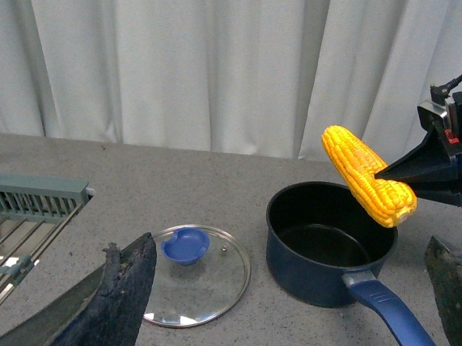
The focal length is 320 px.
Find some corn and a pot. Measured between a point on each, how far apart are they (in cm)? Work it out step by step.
Corn: pixel (389, 200), depth ≈ 31.1 cm
Pot: pixel (328, 250), depth ≈ 48.6 cm
Gap across the image ≈ 8.5 cm
Depth gap = 48.6 - 31.1 = 17.5 cm
Straight-line distance = sqrt(gap across the image^2 + depth gap^2) = sqrt(8.5^2 + 17.5^2) = 19.5 cm
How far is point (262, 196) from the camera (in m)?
0.599
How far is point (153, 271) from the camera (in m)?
0.096
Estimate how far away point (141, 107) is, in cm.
68.5
